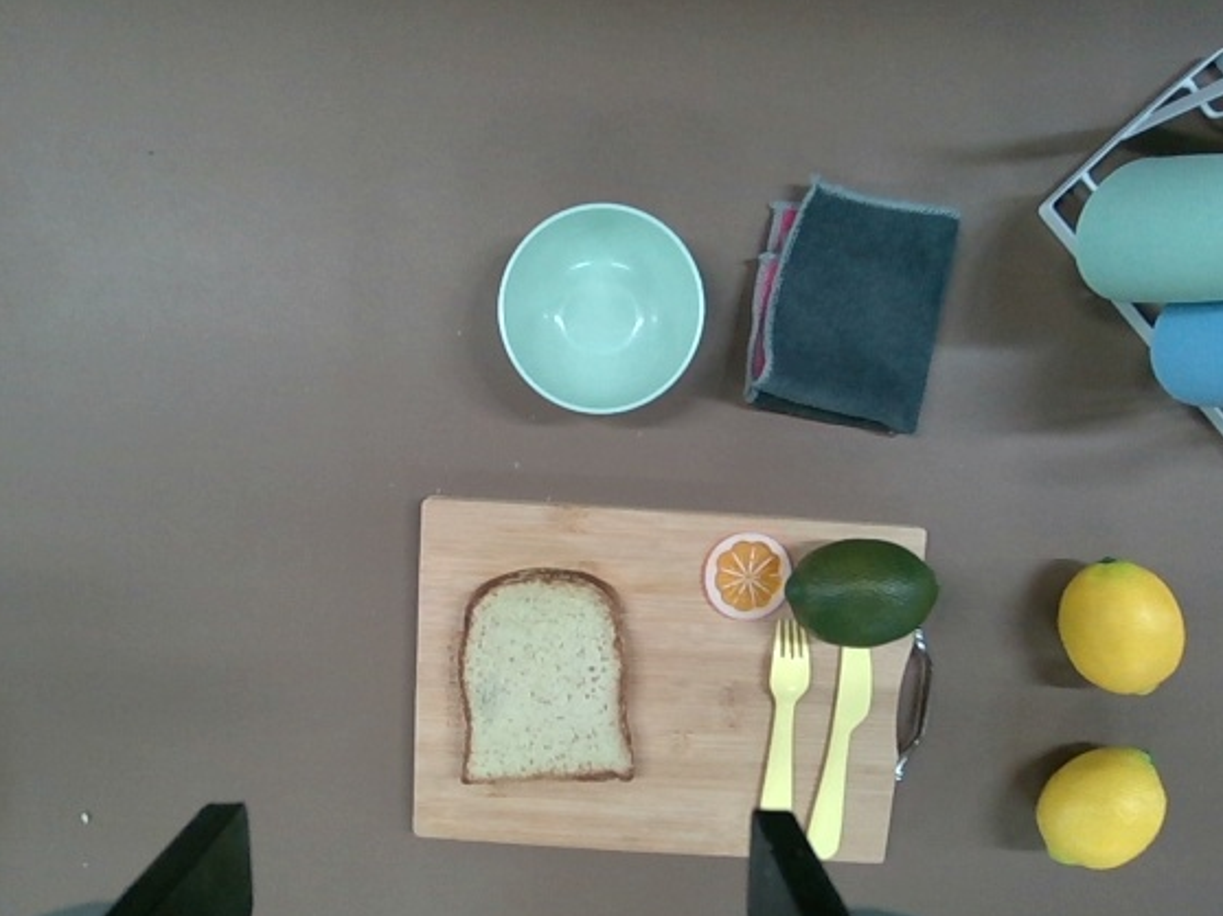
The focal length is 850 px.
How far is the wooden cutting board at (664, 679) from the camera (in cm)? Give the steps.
True span: about 23.9 cm
Edge pixels: (655, 852), (674, 513)
Span in the image = sqrt((674 - 655)^2 + (852 - 513)^2) = 340 px
Depth = focal length * true span / span in the image = 850 * 23.9 / 340 = 59.8 cm
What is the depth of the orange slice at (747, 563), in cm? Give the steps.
True span: about 5.7 cm
Edge pixels: (747, 533), (747, 619)
Span in the image = 619 - 533 = 86 px
Depth = focal length * true span / span in the image = 850 * 5.7 / 86 = 56.3 cm
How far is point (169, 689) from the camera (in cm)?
59.2
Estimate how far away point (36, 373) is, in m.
0.561
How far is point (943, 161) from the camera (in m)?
0.528
